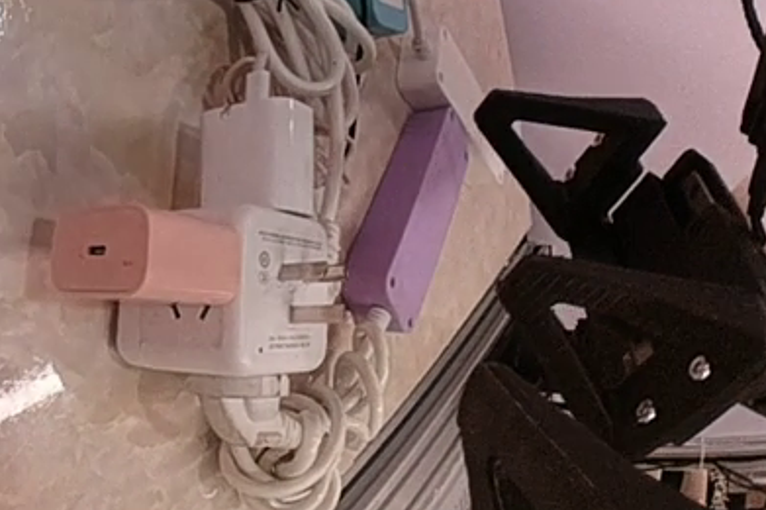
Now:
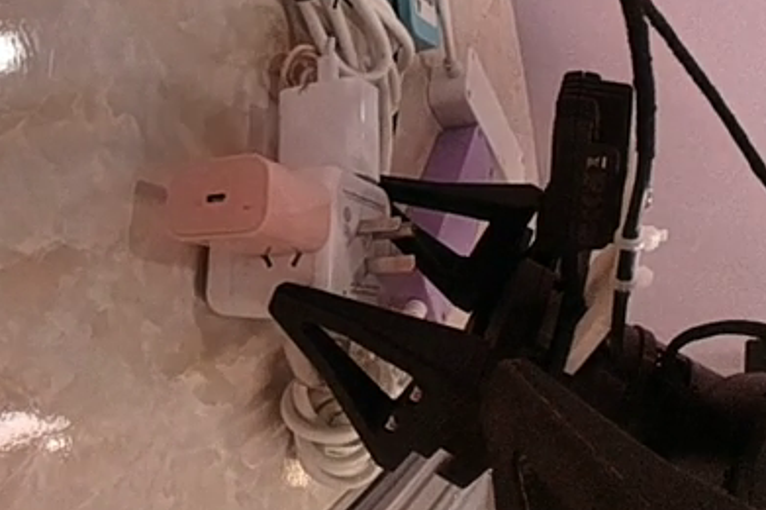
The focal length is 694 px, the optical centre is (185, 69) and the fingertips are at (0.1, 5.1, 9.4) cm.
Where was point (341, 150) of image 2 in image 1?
[267, 180]
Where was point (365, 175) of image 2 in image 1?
[291, 209]
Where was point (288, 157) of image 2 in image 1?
[211, 190]
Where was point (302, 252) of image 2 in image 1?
[210, 305]
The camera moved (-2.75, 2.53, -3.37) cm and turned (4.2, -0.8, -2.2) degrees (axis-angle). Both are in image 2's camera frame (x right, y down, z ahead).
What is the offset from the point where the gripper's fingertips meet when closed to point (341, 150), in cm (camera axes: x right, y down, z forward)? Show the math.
Same point in image 1: (267, 180)
Lens distortion: small
Without the rotation = (267, 180) rotated by (-4.2, 0.8, 2.2) degrees = (273, 236)
Disparity in y = 236 - 150 = 86 px
Pixels from centre = 236 - 69 = 167 px
Depth = (focal length * move down - pixels from centre * move ahead) / disparity = (694 * 2.53 - 167 * (-3.37)) / 86 = (1755.82 - (-562.79)) / 86 = 2318.61 / 86 = 27.0 cm
Right of the camera = (x - centre x) * depth / focal length = (341 - 185) * 27.0 / 694 = 6.1 cm
Down from the camera = (y - centre y) * depth / focal length = (150 - 69) * 27.0 / 694 = 3.2 cm
Offset = (right, down, depth) - fingertips = (6.1, 3.2, 27.0) - (0.1, 5.1, 9.4) = (6.0, -1.9, 17.6) cm
Between the fingers? no
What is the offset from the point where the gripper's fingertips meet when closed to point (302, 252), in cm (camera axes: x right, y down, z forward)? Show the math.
Same point in image 1: (210, 305)
Lens distortion: small
Without the rotation = (210, 305) rotated by (-4.2, 0.8, 2.2) degrees = (210, 364)
Disparity in y = 364 - 252 = 112 px
Pixels from centre = 364 - 69 = 295 px
Depth = (focal length * move down - pixels from centre * move ahead) / disparity = (694 * 2.53 - 295 * (-3.37)) / 112 = (1755.82 - (-994.15)) / 112 = 2749.97 / 112 = 24.6 cm
Right of the camera ≈ 4.3 cm
Down from the camera ≈ 6.7 cm
Offset = (right, down, depth) - fingertips = (4.3, 6.7, 24.6) - (0.1, 5.1, 9.4) = (4.2, 1.6, 15.2) cm
Between the fingers? no
